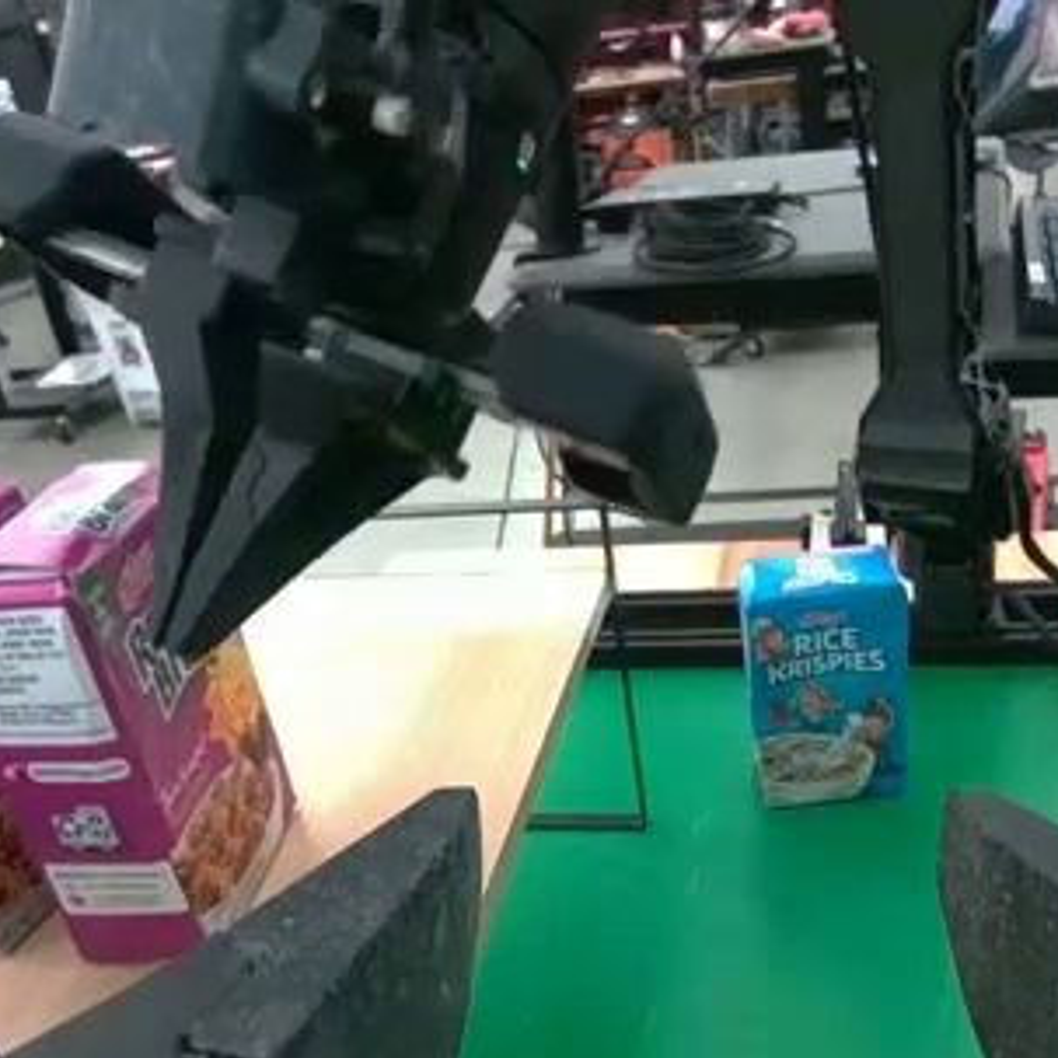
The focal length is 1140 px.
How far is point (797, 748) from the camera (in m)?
0.55
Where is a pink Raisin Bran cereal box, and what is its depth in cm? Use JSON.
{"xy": [130, 735], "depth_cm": 27.9}
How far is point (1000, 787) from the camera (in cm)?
56.1
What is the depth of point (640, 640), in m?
0.71
